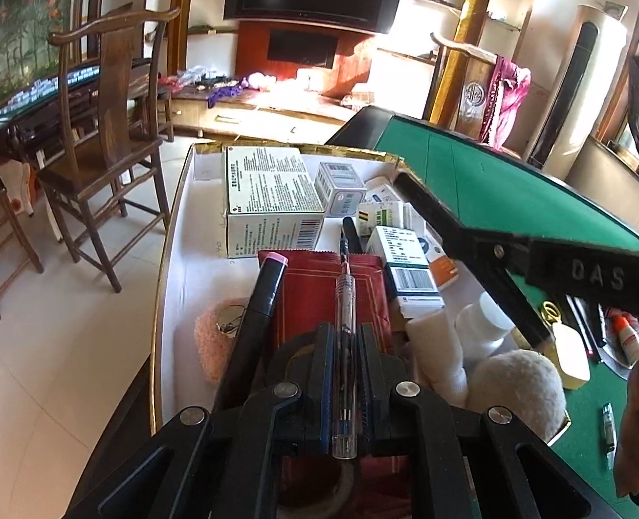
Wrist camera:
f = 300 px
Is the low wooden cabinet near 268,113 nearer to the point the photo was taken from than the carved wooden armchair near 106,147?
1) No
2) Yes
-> 1)
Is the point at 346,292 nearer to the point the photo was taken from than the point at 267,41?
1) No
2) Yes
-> 2)
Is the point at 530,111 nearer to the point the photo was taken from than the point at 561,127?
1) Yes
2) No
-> 2)
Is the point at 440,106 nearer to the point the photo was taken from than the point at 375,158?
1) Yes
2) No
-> 2)
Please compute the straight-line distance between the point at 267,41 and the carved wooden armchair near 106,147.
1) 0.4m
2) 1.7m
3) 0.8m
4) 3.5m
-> 2)
